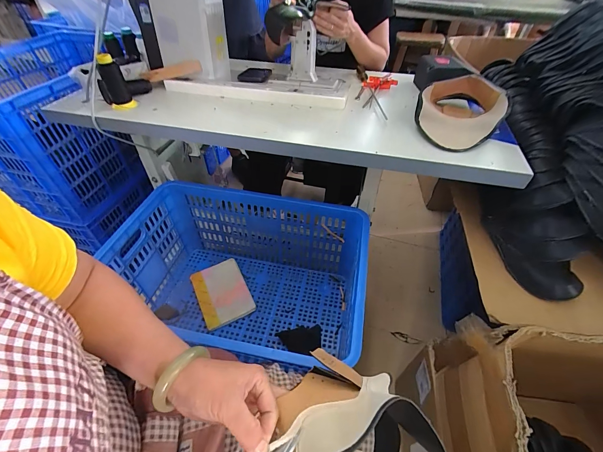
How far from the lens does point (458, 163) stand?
0.593 meters

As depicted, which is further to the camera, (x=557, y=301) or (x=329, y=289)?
(x=329, y=289)

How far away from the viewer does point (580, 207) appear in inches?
20.44

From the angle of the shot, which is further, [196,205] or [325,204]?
[196,205]

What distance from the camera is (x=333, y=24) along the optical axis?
30.72 inches

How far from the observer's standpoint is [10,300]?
0.181m

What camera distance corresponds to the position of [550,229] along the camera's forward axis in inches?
21.24

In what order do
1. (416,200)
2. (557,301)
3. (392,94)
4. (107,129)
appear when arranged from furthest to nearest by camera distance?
(416,200), (392,94), (107,129), (557,301)

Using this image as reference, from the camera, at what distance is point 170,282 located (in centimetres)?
89.8

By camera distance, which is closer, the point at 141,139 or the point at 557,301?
the point at 557,301

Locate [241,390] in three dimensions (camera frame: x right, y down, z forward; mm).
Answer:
(-58, 159, 273)

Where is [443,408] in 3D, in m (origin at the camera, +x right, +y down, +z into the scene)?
(0.308, 0.395, 0.616)

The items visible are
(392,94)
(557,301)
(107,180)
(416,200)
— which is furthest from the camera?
(416,200)

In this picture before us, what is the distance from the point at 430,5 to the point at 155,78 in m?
2.126

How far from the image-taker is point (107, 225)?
1064mm

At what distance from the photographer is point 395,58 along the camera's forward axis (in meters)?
2.023

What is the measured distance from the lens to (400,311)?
116.2 centimetres

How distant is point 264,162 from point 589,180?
4.602ft

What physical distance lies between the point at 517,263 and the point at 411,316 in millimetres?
608

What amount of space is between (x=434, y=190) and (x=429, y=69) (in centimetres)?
79.1

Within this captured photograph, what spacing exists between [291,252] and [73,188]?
73.9cm

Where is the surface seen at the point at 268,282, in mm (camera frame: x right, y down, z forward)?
(-109, 185, 924)

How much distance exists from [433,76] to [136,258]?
97.4 cm
